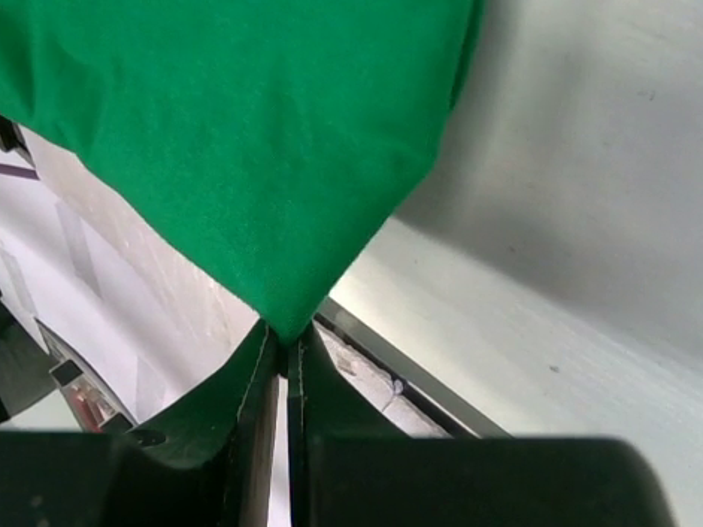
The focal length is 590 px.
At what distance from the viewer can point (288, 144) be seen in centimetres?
14.8

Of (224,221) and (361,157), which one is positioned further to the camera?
(224,221)

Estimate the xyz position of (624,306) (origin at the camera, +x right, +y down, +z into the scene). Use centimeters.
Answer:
(6.2, 1.0, 13.7)

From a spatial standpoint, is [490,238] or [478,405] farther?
[478,405]

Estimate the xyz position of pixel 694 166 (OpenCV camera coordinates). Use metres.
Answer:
(0.062, -0.018, 0.110)

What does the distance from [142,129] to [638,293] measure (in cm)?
14.3

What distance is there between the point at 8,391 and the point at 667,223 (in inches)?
54.93

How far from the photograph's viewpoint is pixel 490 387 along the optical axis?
0.186 meters

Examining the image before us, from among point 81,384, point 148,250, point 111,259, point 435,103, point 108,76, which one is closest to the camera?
point 435,103

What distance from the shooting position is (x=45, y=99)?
195 millimetres

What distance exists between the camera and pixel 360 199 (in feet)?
0.453

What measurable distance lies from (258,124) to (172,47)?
0.038 meters

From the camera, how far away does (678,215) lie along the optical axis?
11.7 cm

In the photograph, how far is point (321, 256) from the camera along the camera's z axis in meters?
0.143

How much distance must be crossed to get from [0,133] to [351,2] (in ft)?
1.123

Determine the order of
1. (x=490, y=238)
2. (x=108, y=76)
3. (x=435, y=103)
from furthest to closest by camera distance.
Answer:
(x=108, y=76) → (x=490, y=238) → (x=435, y=103)

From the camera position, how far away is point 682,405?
0.142m

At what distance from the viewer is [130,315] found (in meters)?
0.458

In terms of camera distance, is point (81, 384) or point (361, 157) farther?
point (81, 384)

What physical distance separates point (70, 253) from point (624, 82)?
0.470m

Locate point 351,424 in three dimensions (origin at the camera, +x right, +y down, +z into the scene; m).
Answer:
(0.000, 0.022, 0.081)

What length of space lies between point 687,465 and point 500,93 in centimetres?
10.4

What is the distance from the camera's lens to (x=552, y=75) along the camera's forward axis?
0.384ft
